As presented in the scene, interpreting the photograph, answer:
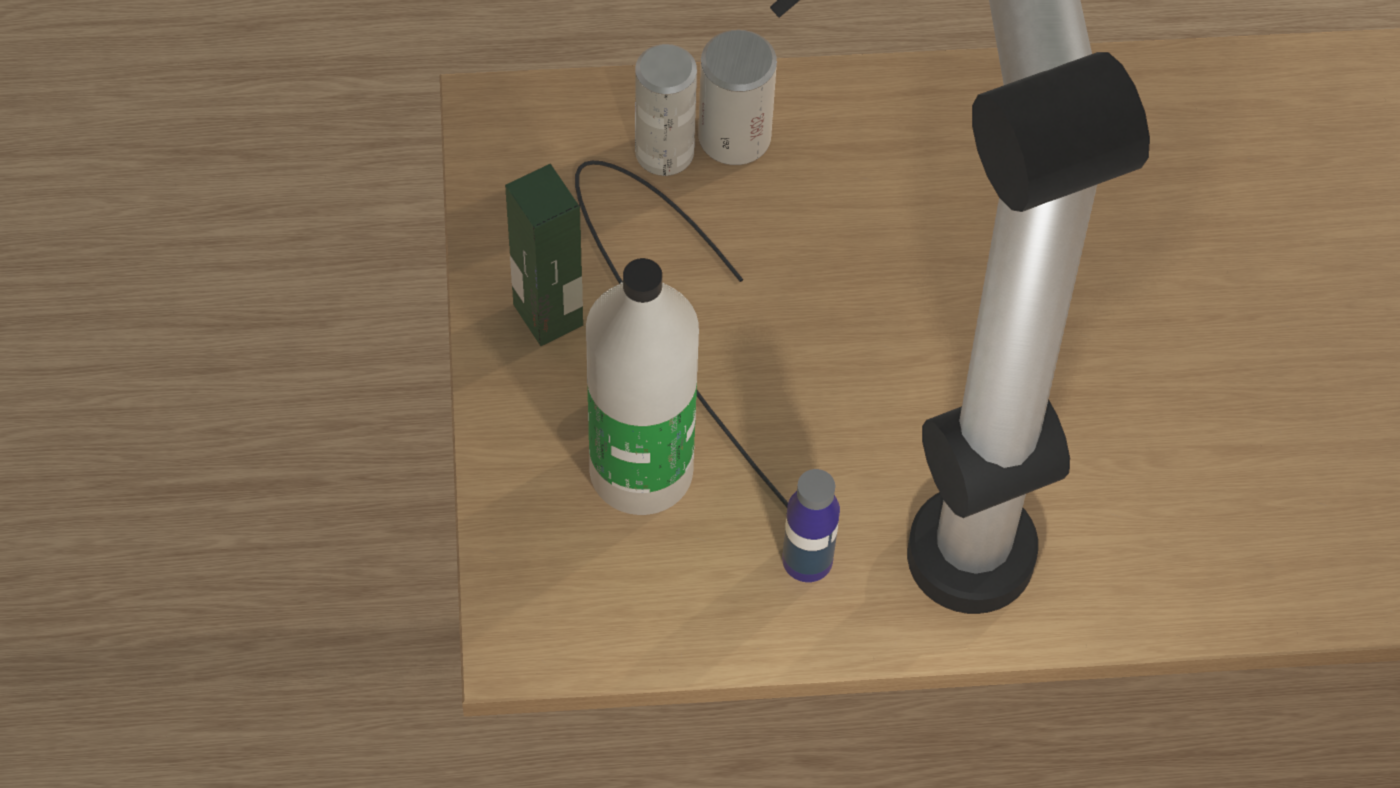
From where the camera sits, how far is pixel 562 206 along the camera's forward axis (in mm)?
2350

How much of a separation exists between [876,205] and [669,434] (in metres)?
0.381

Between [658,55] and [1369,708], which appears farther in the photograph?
[1369,708]

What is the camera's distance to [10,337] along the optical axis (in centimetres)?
319.6

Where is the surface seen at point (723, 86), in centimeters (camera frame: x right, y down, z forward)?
(2.0, -26.6, 249.9)

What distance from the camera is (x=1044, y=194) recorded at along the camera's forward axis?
1.859 meters

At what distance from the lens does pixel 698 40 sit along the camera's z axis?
3.415 m

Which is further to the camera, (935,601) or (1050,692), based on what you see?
(1050,692)

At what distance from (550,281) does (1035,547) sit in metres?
0.461

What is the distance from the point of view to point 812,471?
2299 mm

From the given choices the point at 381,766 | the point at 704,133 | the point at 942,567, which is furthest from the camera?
the point at 381,766

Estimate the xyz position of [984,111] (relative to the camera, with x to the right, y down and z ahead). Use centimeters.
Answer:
(18.5, -18.3, 187.5)

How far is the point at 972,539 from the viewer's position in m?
2.317

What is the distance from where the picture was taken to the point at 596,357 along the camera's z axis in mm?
2232

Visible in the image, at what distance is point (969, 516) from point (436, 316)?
1079mm

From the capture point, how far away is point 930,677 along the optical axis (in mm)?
2364

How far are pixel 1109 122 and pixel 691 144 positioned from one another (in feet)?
2.537
